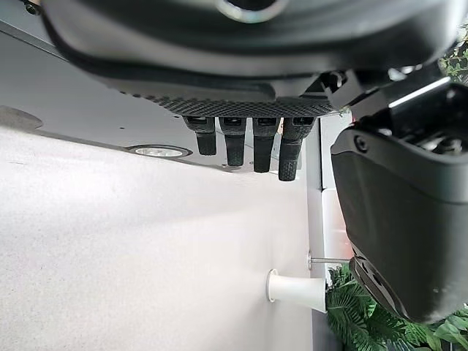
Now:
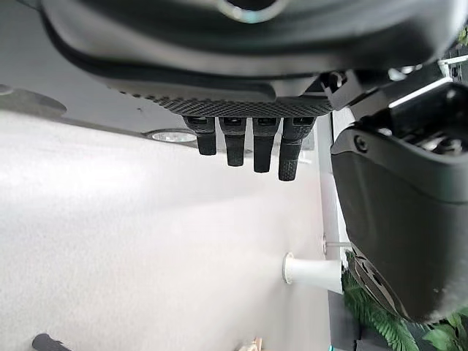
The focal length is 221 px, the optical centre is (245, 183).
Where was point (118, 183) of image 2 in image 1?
[95, 198]
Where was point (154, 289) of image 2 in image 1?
[127, 311]
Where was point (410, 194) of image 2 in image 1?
on the gripper
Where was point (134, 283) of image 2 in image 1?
[105, 305]
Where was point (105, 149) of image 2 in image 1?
[84, 162]
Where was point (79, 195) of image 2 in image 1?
[50, 211]
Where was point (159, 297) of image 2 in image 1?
[133, 320]
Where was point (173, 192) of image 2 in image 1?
[155, 207]
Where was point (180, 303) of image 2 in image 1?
[156, 326]
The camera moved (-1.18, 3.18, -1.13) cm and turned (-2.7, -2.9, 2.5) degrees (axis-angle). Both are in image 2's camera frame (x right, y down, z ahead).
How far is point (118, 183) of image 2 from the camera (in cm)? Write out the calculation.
Match in image 1: (95, 198)
Lens distortion: small
Without the rotation = (95, 198) rotated by (2.7, 2.9, -2.5) degrees = (112, 193)
Parallax in y = 193 − 183 = 10 px
Pixels from centre = 193 − 183 = 10 px
Depth = (focal length × move down − pixels from centre × move ahead) / parallax = (221 × 3.18 − 10 × (-1.13)) / 10 = (702.78 − (-11.3)) / 10 = 714.08 / 10 = 71.4 cm
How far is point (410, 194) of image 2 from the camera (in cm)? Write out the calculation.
Match in image 1: it moves with the camera, so can't triangulate
Estimated depth ≈ 5.6 cm
